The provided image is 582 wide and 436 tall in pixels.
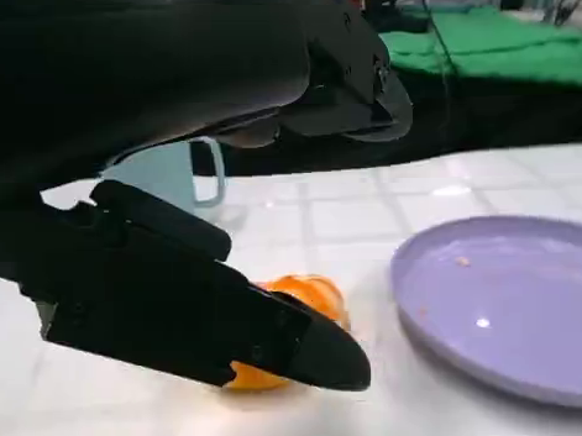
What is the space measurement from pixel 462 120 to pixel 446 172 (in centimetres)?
26.2

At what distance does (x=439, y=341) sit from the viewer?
268 millimetres

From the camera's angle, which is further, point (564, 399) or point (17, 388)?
point (17, 388)

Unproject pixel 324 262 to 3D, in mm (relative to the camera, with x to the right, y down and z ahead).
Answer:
(27, 36, 397)

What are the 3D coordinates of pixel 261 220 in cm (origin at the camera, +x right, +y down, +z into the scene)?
(-2.8, 0.3, 47.5)

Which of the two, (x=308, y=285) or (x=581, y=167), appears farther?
(x=581, y=167)

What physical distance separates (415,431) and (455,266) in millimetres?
157

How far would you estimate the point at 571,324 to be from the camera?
0.303m

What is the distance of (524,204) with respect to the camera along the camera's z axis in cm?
47.0

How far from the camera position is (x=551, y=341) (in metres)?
0.291

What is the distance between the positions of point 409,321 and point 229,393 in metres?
0.114

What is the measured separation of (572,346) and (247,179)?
38.5 cm

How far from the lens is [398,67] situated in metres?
0.729

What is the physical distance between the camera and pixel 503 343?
0.292m

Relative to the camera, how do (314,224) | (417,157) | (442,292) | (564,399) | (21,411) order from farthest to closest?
(417,157) → (314,224) → (442,292) → (21,411) → (564,399)

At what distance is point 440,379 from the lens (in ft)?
0.891

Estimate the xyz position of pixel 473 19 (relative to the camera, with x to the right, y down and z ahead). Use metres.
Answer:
(0.425, -0.465, 1.109)

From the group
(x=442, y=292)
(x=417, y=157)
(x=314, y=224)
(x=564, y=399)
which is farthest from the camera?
(x=417, y=157)

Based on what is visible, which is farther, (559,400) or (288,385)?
(288,385)

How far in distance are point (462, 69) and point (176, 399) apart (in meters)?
0.662

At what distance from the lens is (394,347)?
0.298m

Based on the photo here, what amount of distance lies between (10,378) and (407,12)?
1048mm

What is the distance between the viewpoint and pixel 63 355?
1.029 feet
